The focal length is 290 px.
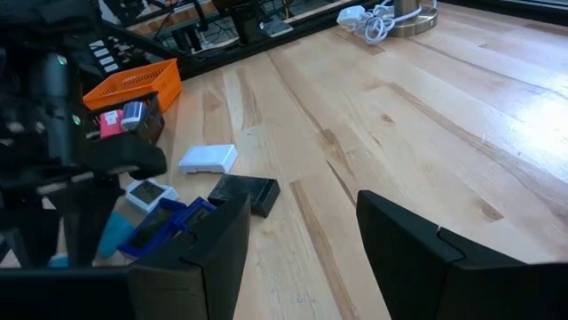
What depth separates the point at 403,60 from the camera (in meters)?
0.413

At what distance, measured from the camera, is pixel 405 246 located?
73mm

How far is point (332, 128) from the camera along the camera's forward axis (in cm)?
33.4

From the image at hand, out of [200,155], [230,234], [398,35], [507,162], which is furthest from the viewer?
[398,35]

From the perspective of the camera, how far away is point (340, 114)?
0.352 metres

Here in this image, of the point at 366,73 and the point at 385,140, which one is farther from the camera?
the point at 366,73

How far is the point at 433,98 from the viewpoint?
32.7cm

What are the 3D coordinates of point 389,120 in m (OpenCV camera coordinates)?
(0.117, -0.042, 0.317)

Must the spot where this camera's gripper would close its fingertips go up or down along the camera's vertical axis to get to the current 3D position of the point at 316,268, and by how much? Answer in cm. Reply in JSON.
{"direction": "down", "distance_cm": 6.0}

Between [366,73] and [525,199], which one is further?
[366,73]

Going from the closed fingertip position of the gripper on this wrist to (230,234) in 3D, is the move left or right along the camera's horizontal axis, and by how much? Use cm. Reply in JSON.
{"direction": "left", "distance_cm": 2.5}

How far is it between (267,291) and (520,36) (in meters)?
0.446

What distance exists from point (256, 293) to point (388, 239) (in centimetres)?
15.3

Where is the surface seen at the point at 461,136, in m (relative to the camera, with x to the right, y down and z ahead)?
(0.168, -0.021, 0.270)

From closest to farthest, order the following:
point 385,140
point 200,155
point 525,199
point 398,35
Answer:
point 525,199 < point 385,140 < point 200,155 < point 398,35

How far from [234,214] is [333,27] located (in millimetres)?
615

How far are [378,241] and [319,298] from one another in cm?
12.4

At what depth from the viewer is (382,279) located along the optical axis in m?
0.086

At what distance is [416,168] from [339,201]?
75mm

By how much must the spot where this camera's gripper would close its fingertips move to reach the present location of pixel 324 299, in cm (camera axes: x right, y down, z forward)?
(1.7, 7.4, 8.1)

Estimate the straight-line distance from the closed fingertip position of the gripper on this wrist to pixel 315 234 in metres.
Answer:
0.130

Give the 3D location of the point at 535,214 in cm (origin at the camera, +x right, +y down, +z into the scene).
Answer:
(17.2, 3.8, 19.5)

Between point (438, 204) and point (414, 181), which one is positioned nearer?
point (438, 204)

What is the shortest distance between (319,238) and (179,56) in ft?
1.640

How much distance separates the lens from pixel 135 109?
0.379 meters

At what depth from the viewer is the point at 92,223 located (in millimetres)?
243

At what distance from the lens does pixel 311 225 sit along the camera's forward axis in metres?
0.239
